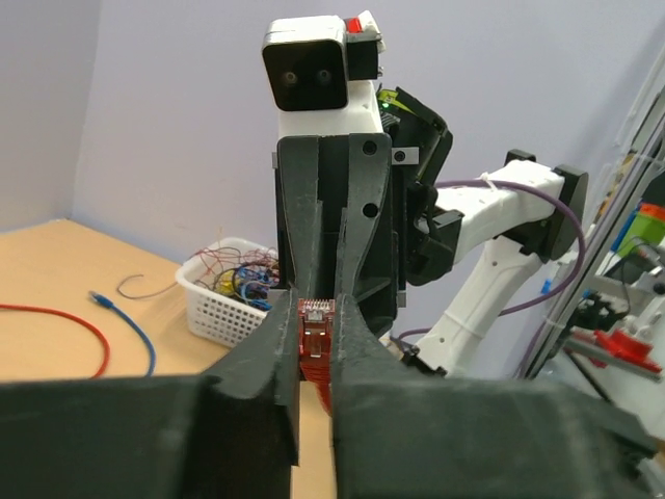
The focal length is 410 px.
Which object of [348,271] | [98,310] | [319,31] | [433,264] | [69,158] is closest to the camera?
[348,271]

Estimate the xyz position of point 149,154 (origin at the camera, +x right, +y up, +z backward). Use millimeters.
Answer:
(-391, 212, -848)

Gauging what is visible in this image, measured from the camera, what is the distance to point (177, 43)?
782mm

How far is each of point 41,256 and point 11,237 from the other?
80 mm

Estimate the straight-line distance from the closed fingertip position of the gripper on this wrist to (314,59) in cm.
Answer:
12.5

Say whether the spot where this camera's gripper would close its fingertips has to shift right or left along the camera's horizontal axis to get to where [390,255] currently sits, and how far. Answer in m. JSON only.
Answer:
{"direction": "right", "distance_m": 0.035}

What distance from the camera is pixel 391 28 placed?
2.440ft

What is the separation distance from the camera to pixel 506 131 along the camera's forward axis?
774mm

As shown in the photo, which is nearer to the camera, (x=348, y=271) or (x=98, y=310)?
(x=348, y=271)

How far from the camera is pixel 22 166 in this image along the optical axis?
2.431 feet

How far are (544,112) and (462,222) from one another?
0.538m

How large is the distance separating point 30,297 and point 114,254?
21.9cm

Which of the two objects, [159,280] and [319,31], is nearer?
[319,31]

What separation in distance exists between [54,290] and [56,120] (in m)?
0.350

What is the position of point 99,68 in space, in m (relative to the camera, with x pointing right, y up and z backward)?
(-0.477, 0.378, -0.812)

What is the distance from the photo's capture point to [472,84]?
757 millimetres

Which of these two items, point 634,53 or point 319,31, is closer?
point 319,31

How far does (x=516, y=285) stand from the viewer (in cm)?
50.6

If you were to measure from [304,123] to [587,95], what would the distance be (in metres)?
0.737

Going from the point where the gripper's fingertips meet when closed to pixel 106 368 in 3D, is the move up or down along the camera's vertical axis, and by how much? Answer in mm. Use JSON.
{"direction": "down", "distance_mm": 134}

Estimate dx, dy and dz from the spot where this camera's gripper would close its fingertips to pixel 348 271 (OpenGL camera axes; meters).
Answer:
(0.012, 0.009, -0.027)

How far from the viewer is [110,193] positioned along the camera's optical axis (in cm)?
88.2

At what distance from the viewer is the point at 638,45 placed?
0.712 metres

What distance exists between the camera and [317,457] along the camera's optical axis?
20.67 inches

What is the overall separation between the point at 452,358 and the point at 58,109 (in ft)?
2.729

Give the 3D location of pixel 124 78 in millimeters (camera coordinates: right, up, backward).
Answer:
(-426, 356, -812)

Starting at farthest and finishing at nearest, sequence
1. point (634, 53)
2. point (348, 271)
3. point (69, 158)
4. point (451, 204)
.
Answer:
point (69, 158) > point (634, 53) > point (451, 204) > point (348, 271)
